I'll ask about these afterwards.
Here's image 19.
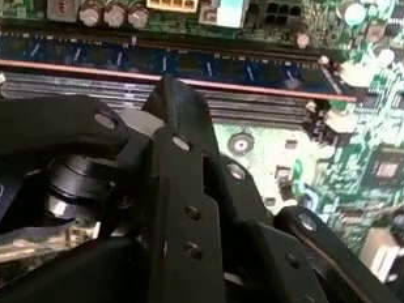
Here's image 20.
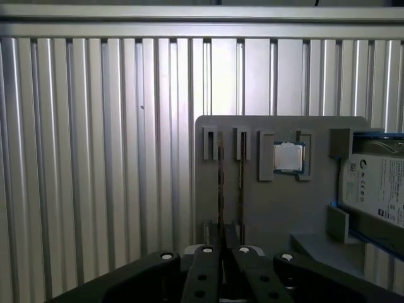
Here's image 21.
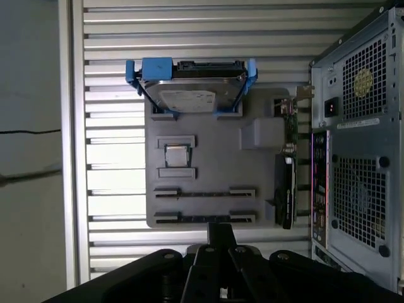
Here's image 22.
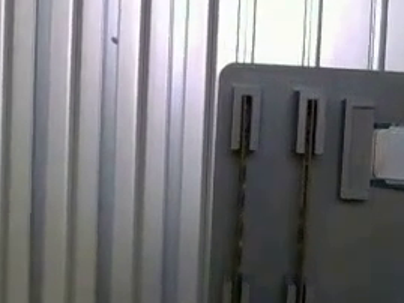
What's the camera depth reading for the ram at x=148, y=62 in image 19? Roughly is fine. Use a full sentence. The z-distance from the camera to the ram at x=148, y=62 in image 19 is 18 centimeters.
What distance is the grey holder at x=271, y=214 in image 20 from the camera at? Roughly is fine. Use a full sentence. The distance between the lens and the grey holder at x=271, y=214 in image 20 is 30 centimeters.
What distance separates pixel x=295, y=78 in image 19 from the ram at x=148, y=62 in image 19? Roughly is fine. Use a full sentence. A straight line from pixel x=295, y=78 in image 19 to the ram at x=148, y=62 in image 19 would be 5 centimeters long.
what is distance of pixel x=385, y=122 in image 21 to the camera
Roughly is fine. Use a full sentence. Along the camera's viewing axis, pixel x=385, y=122 in image 21 is 22 centimeters out.
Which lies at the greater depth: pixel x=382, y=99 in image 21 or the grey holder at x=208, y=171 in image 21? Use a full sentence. Between pixel x=382, y=99 in image 21 and the grey holder at x=208, y=171 in image 21, the more distant from the lens is the grey holder at x=208, y=171 in image 21.
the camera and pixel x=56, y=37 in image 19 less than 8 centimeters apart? No.
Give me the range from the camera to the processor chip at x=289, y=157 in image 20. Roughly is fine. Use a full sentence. The distance between the lens and the processor chip at x=289, y=157 in image 20 is 29 centimeters.
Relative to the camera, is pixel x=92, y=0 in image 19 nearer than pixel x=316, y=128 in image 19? Yes.
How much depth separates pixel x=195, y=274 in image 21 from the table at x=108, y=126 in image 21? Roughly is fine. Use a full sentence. The additional distance from the camera to the table at x=108, y=126 in image 21, beyond pixel x=195, y=274 in image 21, is 29 centimeters.
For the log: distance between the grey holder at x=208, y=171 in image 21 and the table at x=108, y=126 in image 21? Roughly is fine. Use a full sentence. From the grey holder at x=208, y=171 in image 21 to the table at x=108, y=126 in image 21 it is 17 centimeters.
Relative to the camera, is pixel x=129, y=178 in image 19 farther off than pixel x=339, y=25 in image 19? No.
